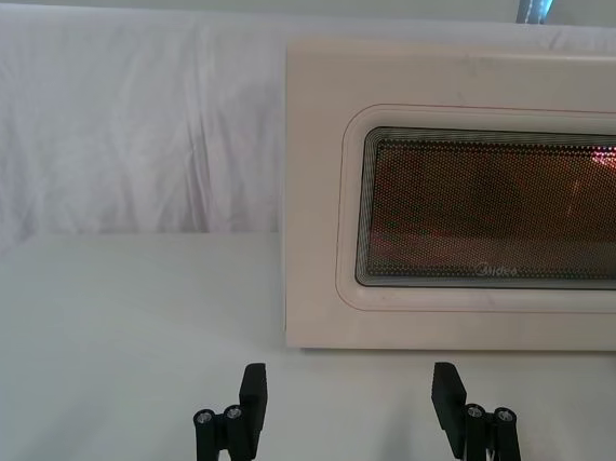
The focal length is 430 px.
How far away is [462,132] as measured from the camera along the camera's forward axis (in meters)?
0.30

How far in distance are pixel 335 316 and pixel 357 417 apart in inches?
3.05

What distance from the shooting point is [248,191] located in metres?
0.69

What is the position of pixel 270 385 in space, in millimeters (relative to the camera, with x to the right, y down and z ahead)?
(-30, 124, 343)

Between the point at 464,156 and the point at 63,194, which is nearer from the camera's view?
the point at 464,156

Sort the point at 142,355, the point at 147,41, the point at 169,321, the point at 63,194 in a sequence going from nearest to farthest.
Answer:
the point at 142,355
the point at 169,321
the point at 147,41
the point at 63,194

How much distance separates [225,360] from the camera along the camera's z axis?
0.37 meters

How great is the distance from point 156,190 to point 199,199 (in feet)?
0.22

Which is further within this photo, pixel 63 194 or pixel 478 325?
pixel 63 194

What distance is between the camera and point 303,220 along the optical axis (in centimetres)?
31.3

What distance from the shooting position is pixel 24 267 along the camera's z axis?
0.52 meters

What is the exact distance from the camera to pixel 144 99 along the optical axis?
63.0 cm

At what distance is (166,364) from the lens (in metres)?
0.37

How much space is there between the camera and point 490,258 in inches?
13.33

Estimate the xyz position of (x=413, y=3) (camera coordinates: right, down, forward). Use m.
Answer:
(0.210, -0.452, 0.838)

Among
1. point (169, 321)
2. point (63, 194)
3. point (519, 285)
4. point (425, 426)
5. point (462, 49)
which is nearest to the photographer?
point (462, 49)

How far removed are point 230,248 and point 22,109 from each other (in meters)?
0.37

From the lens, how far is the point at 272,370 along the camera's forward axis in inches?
14.16

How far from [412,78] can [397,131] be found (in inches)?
1.41

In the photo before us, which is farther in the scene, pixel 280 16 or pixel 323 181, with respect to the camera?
pixel 280 16

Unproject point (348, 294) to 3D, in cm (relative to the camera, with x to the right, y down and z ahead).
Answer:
(3.3, 5.1, 34.1)

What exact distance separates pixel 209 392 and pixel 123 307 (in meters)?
0.17

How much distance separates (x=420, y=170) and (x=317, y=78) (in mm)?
99
